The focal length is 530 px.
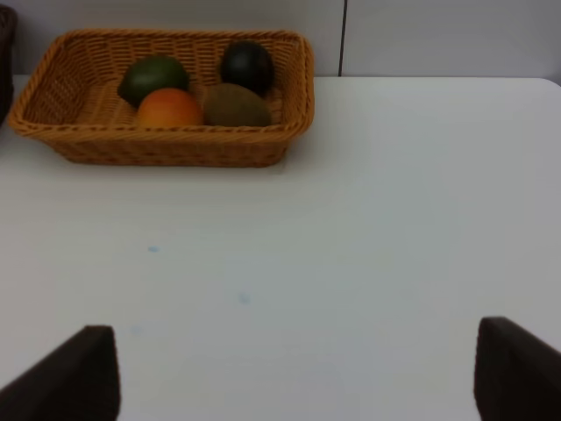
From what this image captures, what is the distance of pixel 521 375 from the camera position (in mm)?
108

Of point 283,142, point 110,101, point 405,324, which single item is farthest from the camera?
point 110,101

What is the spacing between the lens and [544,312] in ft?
1.275

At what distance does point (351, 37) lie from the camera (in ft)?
1.914

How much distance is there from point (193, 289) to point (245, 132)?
0.463 ft

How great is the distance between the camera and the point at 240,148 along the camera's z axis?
0.471 meters

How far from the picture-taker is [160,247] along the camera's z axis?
1.431 ft

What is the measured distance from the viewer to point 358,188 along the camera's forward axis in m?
0.483

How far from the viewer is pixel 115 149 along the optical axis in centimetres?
47.5

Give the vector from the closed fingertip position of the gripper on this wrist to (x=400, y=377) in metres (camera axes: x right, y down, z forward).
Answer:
(0.076, 0.078, 0.235)

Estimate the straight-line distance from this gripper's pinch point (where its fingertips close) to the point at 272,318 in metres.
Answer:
0.272

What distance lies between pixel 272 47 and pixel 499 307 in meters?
0.348

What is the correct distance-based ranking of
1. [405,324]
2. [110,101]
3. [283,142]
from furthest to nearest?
[110,101] > [283,142] > [405,324]

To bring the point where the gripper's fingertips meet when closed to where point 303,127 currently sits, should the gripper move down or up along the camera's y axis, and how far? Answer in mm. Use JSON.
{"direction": "up", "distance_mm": 106}

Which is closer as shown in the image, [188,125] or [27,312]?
[27,312]

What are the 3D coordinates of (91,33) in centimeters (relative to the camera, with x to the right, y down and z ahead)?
(-19.7, -19.0, 56.2)

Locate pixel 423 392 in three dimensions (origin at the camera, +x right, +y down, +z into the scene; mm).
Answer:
(94, 116, 347)

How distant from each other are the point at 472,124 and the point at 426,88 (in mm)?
76

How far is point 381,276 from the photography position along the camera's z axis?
413mm

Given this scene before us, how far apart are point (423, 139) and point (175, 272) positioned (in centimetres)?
28.1

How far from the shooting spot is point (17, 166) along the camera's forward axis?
20.06 inches

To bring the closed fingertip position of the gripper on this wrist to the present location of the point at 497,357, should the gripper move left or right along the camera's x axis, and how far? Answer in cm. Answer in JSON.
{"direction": "right", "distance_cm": 4.2}

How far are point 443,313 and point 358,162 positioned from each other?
0.579ft

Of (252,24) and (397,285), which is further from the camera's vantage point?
(252,24)

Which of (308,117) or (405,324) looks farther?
(308,117)

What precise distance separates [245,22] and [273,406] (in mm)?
408

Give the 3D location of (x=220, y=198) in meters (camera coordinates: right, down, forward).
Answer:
(-0.053, -0.014, 0.476)
